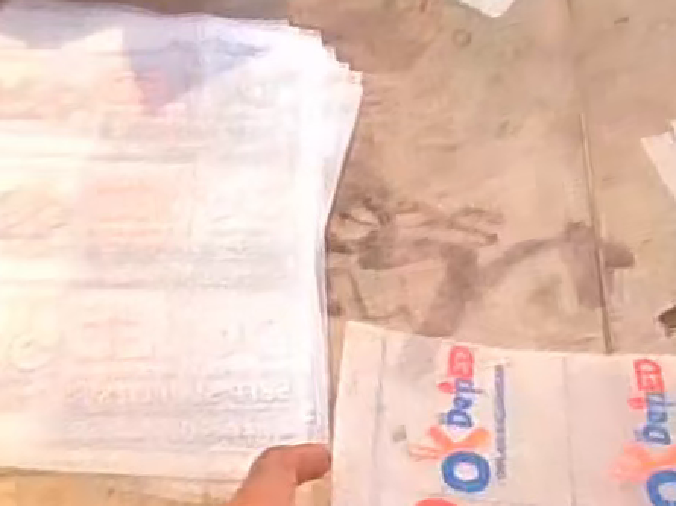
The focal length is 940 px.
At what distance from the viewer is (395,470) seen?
1.608ft

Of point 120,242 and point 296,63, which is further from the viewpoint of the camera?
point 296,63

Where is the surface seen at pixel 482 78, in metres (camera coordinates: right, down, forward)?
(0.105, -0.128, 0.694)

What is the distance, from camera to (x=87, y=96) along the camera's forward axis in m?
0.63

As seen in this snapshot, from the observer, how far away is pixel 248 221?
58.5 cm

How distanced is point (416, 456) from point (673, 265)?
213 mm

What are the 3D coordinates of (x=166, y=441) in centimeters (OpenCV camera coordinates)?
(-9.1, 9.9, 49.1)

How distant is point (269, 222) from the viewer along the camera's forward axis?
0.59 metres

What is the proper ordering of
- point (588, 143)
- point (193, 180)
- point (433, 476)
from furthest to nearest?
point (588, 143) → point (193, 180) → point (433, 476)

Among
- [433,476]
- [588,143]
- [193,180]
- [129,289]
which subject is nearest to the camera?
[433,476]

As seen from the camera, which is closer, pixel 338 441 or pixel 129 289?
pixel 338 441

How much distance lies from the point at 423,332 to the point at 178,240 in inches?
6.21

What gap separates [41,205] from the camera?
0.57 metres

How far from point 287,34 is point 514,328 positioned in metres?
0.28

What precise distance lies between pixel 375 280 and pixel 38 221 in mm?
210

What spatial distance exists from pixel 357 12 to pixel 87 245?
0.29 meters

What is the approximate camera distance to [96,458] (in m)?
0.48

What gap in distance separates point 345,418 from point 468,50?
328 mm

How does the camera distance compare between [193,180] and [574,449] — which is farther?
[193,180]

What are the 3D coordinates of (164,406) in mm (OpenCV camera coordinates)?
(-93, 82, 499)

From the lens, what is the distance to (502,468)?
49.8cm

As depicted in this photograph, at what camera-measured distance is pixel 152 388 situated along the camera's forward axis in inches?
19.86

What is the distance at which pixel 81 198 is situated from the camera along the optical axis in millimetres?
580
